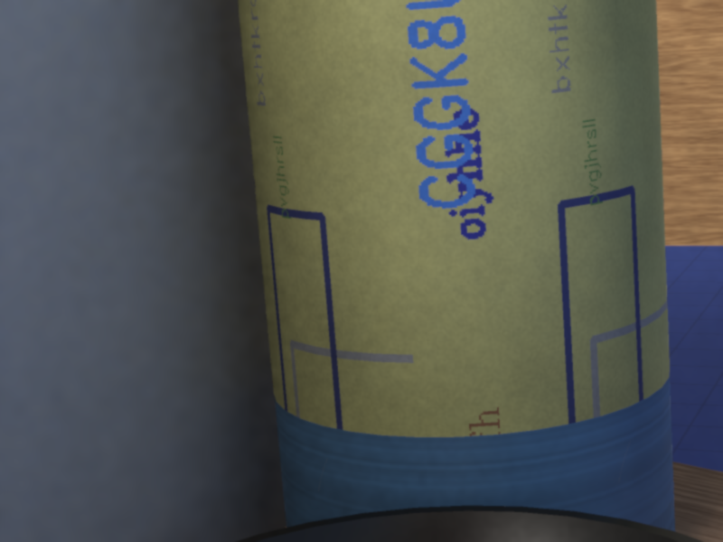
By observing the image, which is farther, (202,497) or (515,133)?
(202,497)

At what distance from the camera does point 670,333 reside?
0.52m

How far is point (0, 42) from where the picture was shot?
0.826 ft

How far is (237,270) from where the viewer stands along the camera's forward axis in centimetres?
33.9

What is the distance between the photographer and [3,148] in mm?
252

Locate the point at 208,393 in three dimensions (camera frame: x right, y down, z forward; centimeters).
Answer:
(-3.3, 2.6, 32.5)

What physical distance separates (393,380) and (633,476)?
0.06 m

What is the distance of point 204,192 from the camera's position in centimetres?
32.4

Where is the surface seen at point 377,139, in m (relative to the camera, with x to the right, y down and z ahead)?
(0.003, -0.025, 0.286)

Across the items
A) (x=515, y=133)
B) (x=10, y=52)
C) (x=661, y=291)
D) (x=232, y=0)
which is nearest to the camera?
(x=10, y=52)

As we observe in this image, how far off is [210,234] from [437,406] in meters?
0.07

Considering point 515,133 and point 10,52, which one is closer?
point 10,52

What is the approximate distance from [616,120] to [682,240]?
1221mm

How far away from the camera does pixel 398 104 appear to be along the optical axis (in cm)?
28.3

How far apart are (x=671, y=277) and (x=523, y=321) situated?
0.33 metres

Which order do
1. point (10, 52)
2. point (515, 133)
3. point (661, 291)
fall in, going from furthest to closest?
point (661, 291) → point (515, 133) → point (10, 52)

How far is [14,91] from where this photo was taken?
0.26 metres

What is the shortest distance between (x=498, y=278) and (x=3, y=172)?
0.10 meters

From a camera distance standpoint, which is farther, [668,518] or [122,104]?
[668,518]

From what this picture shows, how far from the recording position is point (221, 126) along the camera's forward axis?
13.07 inches

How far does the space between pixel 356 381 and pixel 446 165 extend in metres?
0.05

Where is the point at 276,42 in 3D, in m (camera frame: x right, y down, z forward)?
(-0.017, -0.045, 0.297)

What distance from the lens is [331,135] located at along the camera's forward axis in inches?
11.45
